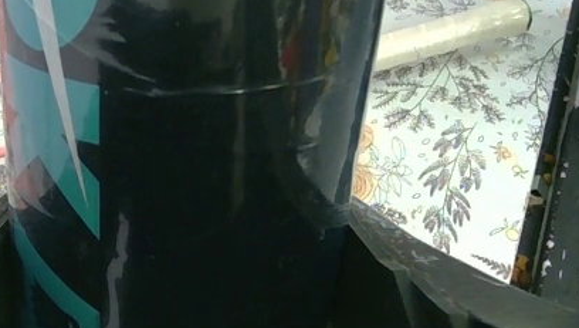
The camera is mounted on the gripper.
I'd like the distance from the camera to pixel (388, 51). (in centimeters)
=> Roughly 45.0 cm from the viewpoint.
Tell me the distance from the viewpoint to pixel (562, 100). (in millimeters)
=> About 467 mm from the camera.
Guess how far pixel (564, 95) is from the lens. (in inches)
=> Pixel (564, 95) sits about 18.5 in away.
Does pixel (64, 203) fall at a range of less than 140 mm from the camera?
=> yep
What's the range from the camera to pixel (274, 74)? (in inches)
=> Maybe 3.3 in.
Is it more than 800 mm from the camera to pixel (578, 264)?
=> nope
